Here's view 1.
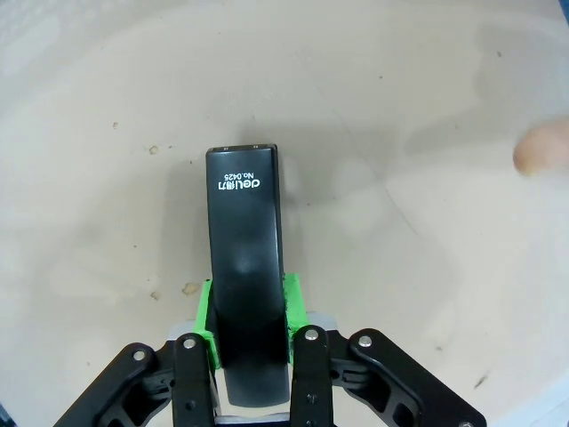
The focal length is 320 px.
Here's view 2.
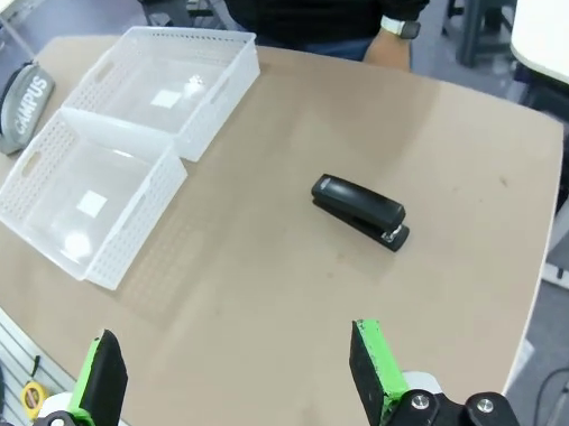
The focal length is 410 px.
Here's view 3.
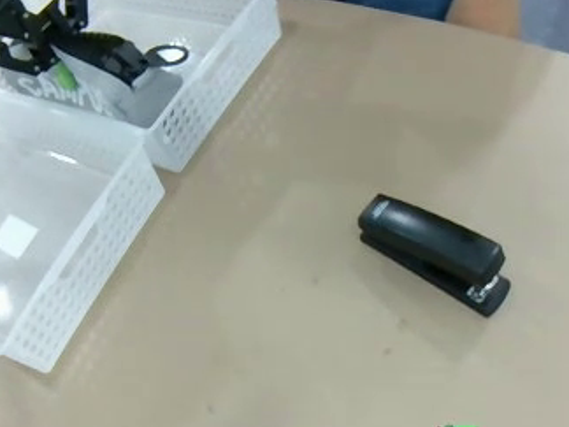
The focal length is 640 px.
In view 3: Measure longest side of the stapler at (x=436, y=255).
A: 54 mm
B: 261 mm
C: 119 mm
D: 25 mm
C

